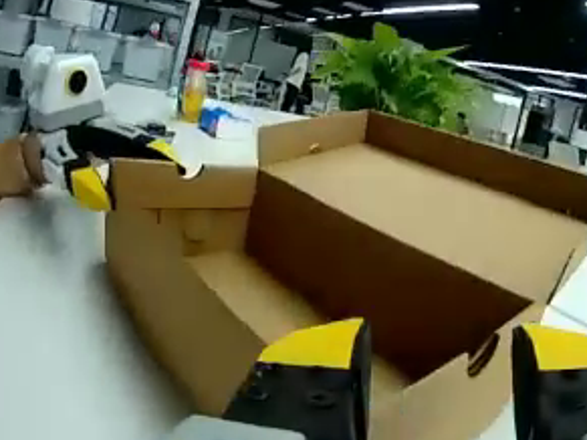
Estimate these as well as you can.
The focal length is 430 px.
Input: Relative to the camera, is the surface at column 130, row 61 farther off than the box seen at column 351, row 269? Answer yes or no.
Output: Yes.
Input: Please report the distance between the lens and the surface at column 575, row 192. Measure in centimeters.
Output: It's about 29.4 cm away.
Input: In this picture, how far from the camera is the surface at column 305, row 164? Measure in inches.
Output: 16.8 in or so.
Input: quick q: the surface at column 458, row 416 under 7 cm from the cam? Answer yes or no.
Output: No.
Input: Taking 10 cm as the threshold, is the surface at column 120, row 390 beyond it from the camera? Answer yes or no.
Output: Yes.
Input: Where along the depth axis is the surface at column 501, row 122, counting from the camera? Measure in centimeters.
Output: About 457.6 cm.
